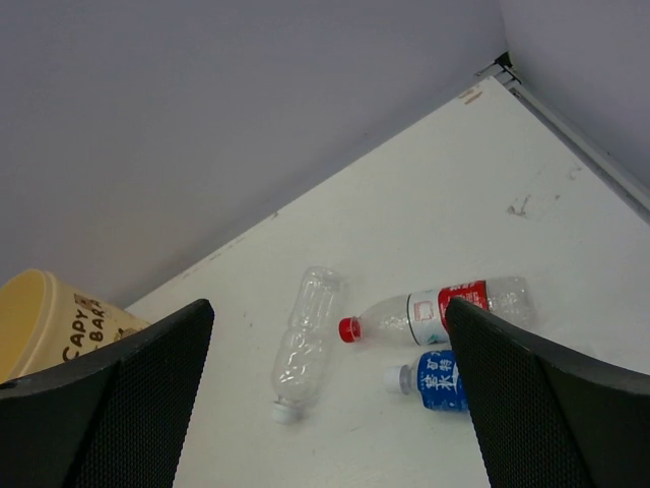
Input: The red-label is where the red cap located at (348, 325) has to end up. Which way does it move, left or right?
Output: Right.
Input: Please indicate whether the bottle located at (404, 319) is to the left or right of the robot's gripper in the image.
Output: Right.
